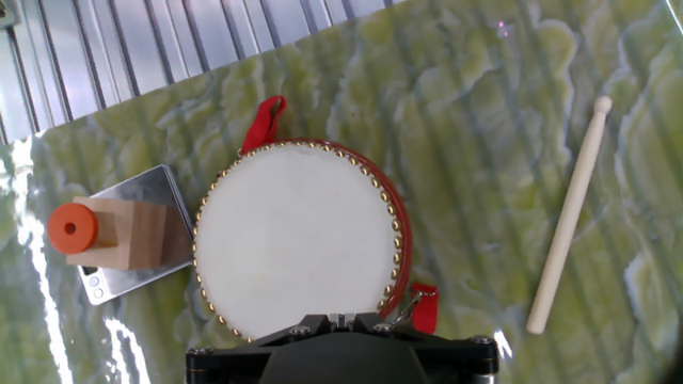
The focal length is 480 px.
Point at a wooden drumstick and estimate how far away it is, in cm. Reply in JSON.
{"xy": [569, 213], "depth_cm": 44.2}
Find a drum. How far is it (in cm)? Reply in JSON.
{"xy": [294, 237], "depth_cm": 36.8}
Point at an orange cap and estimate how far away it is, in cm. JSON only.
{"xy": [73, 228], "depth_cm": 39.8}
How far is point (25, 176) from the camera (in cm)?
52.3
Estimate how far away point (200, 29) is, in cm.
50.9
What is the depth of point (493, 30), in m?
0.472
